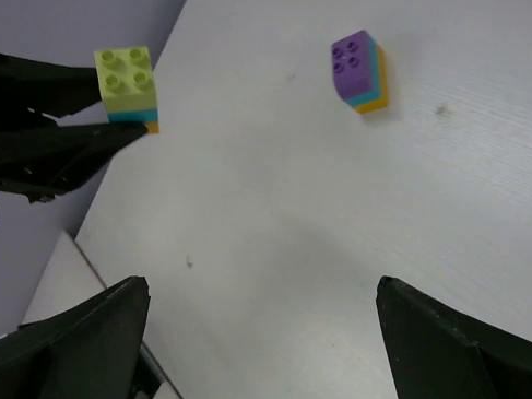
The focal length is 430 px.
Prompt: If a robot that mixes up left and right were told to grab the one on the left in this view, which of the purple brick located at (353, 50) or the lime brick located at (125, 72) would it grab?
A) the purple brick
B) the lime brick
Response: A) the purple brick

Prompt: Starting above the lime brick located at (125, 72), does the gripper need to move right in the image to reach the purple brick located at (353, 50)?
A) no
B) yes
Response: B) yes

Prompt: Flicking between left and right images of a stereo camera here, which would appear to jump more: the purple brick located at (353, 50) or the lime brick located at (125, 72)?
A) the lime brick
B) the purple brick
Response: A) the lime brick

